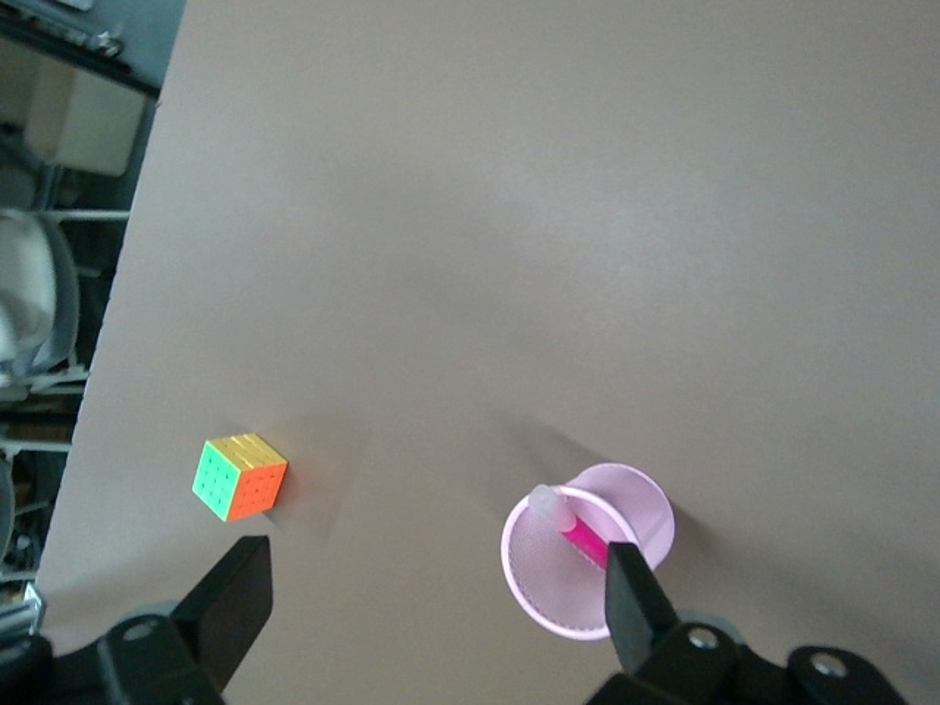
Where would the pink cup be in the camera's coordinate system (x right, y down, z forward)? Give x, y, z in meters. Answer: (0.097, 0.087, 0.369)
